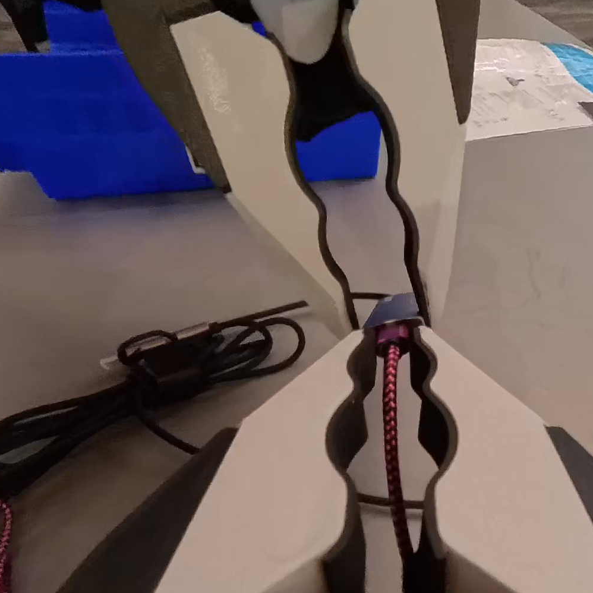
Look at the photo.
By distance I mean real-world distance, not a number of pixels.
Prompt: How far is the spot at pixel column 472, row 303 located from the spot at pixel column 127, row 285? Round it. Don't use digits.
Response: twenty-three centimetres

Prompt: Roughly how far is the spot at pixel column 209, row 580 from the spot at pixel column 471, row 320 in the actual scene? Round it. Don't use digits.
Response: twenty-six centimetres

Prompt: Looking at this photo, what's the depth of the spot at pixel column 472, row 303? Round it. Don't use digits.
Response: thirty centimetres

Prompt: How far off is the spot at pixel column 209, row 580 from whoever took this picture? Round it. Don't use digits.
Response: six centimetres

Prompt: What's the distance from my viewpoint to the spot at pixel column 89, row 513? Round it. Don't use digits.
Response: twenty-three centimetres

